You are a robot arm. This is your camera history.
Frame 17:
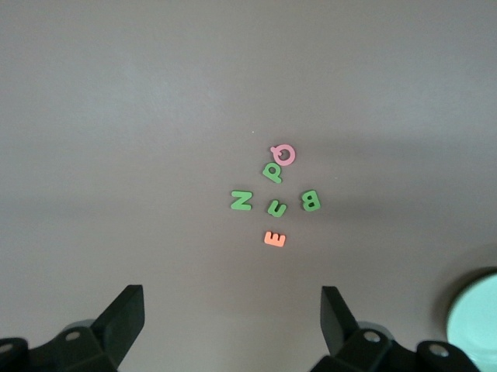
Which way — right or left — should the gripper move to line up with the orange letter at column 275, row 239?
right
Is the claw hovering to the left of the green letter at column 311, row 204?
yes
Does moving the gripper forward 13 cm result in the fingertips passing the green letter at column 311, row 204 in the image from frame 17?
no
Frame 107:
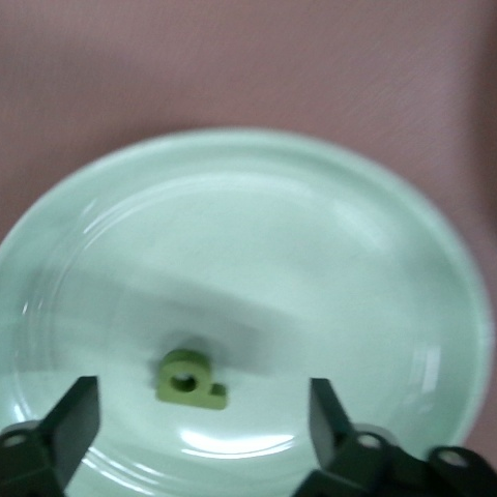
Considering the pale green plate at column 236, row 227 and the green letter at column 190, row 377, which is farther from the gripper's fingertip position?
the pale green plate
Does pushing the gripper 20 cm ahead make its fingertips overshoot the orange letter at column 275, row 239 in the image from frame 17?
no
